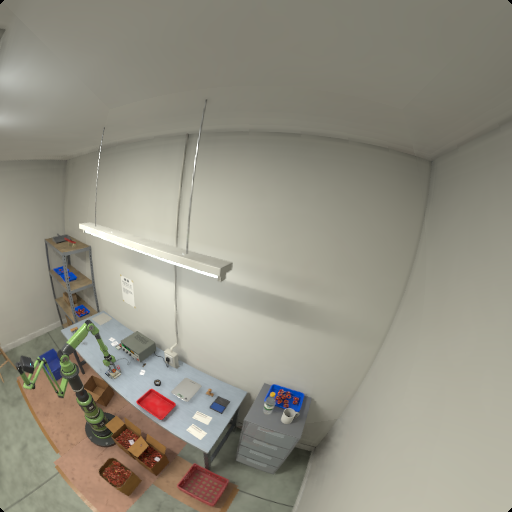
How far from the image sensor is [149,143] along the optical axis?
1.432 m

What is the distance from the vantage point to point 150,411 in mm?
1166

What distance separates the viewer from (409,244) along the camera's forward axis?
954 millimetres

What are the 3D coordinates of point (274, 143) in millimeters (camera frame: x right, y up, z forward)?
(105, 636, 1109)

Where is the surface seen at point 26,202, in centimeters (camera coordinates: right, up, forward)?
(-306.5, 71.4, 164.9)

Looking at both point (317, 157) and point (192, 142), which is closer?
point (317, 157)

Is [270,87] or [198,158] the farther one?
[198,158]

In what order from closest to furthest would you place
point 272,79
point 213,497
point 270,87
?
point 272,79, point 270,87, point 213,497

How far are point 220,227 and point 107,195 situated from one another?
1389mm

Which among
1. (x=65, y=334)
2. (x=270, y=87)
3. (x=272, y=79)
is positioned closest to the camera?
(x=272, y=79)

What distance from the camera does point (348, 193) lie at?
102.8 cm

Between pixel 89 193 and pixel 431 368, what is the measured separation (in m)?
3.083

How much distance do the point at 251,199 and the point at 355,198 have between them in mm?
584

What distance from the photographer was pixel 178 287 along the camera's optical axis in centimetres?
159.1

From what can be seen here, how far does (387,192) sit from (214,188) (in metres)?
1.013

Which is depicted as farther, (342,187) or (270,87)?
(342,187)

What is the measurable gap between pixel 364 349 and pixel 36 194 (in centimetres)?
398.9

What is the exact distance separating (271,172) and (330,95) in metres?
0.628

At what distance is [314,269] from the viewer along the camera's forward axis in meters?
1.181

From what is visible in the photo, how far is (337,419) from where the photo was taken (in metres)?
1.333

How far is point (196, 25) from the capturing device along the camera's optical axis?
265mm

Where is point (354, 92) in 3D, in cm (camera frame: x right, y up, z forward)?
(30.4, 50.4, 48.5)

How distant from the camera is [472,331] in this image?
36.2 cm
